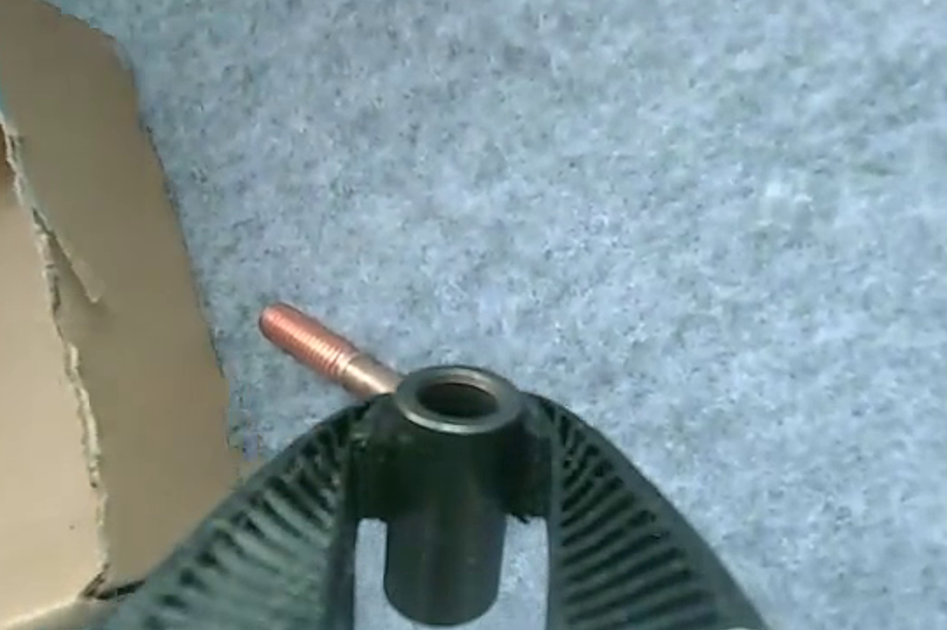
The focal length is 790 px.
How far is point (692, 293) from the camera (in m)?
0.162
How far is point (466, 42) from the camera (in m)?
0.189
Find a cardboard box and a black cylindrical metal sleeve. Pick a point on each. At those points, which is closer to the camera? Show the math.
Cardboard box: at (20, 151), depth ≈ 16.9 cm
Black cylindrical metal sleeve: at (459, 515), depth ≈ 11.1 cm
Compare the depths: 11.1 < 16.9
Closer: black cylindrical metal sleeve
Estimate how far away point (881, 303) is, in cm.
14.9
